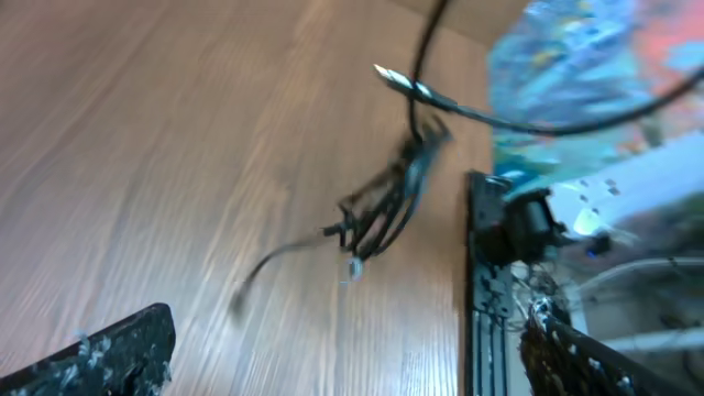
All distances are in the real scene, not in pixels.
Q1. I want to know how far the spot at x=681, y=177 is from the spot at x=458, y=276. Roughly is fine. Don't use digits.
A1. twelve inches

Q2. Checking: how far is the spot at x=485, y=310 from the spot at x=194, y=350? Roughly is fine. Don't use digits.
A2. fifteen inches

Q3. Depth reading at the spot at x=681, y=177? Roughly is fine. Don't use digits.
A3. fourteen inches

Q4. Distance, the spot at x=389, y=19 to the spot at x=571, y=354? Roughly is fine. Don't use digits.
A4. thirty-two inches

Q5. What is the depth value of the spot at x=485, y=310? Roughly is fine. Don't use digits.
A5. twenty inches

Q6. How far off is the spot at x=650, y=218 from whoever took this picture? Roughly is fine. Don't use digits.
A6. forty-nine inches

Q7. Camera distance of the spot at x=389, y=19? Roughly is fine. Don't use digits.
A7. thirty-one inches

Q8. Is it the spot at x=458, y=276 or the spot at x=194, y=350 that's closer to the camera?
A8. the spot at x=194, y=350

